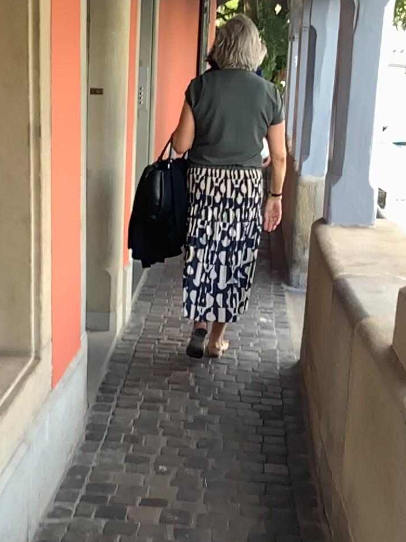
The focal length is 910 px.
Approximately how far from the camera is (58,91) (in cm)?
297

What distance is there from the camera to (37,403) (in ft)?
9.12

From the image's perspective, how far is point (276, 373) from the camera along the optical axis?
441cm

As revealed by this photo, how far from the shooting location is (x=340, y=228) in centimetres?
391

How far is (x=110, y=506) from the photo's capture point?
2975 millimetres

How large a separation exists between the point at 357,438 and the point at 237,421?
123 centimetres

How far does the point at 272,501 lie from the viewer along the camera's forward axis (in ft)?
10.1

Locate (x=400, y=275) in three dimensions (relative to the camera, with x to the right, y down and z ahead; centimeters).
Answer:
(68, 2, 316)

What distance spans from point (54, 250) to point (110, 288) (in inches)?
42.8

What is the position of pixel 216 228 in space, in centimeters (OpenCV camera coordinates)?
(6, -20, 432)

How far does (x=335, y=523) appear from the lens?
290 centimetres

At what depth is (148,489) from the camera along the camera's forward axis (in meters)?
3.11

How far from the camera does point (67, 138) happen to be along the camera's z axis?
10.1ft

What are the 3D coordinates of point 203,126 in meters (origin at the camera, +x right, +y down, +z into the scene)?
(0.00, -0.67, 4.27)
